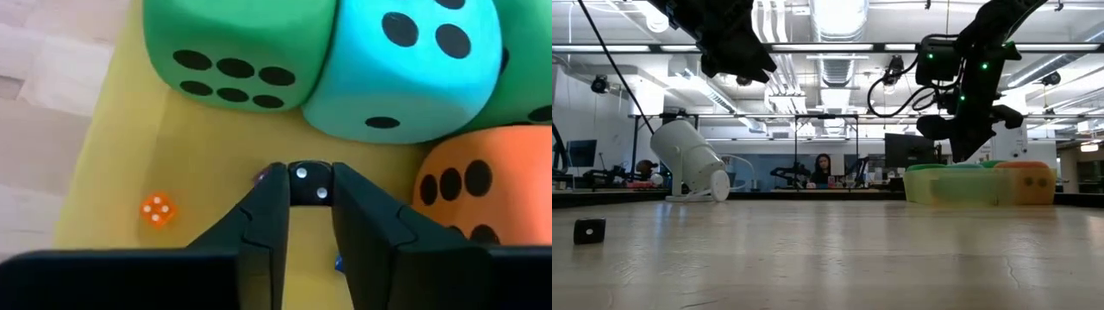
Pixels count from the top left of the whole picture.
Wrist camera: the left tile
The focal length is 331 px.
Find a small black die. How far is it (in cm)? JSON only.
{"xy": [309, 178], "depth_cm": 10.2}
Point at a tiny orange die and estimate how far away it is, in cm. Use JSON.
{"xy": [157, 210], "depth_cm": 16.4}
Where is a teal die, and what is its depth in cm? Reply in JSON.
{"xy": [407, 43], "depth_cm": 13.8}
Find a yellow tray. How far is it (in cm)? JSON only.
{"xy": [190, 152], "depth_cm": 18.7}
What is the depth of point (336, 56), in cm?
14.1
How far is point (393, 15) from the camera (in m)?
0.141
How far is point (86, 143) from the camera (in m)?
0.178
